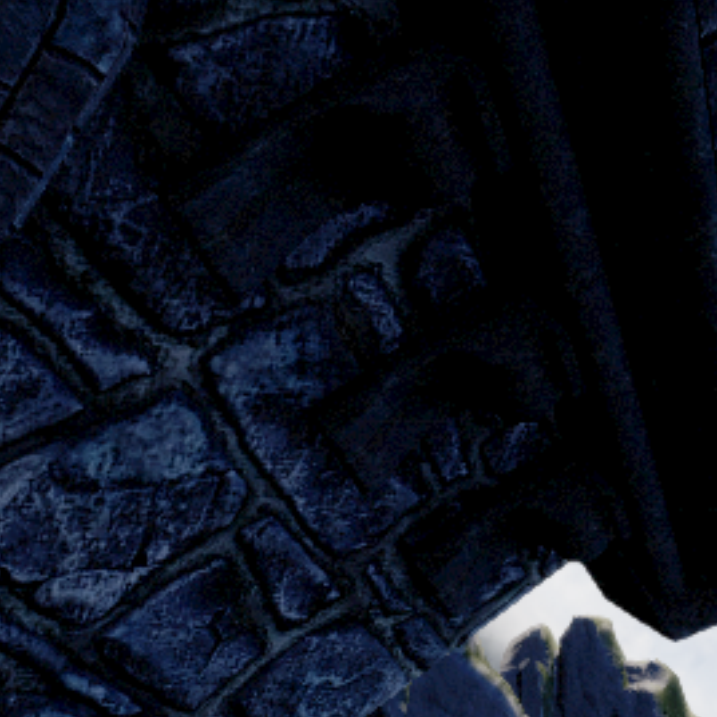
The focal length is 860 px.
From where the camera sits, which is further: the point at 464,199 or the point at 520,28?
the point at 464,199

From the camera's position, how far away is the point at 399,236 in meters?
2.71

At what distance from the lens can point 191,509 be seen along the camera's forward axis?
297cm

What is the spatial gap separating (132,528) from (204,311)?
83 cm

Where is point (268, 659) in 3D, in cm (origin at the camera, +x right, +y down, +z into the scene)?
(-36, 120, 362)

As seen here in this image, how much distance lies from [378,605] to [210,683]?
75 cm

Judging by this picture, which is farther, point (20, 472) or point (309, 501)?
point (309, 501)

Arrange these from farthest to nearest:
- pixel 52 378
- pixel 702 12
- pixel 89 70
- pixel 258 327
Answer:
1. pixel 258 327
2. pixel 52 378
3. pixel 702 12
4. pixel 89 70

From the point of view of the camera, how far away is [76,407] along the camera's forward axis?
2539 millimetres

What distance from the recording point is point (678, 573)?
3.94m

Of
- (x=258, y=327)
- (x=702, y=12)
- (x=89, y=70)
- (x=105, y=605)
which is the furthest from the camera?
(x=105, y=605)

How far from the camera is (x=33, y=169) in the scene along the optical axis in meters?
2.01

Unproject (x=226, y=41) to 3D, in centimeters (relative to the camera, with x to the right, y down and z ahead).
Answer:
(-33, -81, 212)

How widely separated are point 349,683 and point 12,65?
3.07m

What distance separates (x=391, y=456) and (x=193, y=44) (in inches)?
60.6

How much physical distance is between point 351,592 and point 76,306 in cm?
184

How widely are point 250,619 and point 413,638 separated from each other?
934 mm

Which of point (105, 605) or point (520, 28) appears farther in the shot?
point (105, 605)

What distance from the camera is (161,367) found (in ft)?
8.50

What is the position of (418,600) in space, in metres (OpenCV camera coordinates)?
(0.27, 1.05, 3.88)

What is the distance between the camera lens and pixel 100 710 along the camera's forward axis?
3.33 meters

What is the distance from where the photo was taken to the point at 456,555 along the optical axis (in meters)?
3.54

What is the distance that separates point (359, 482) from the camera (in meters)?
2.98
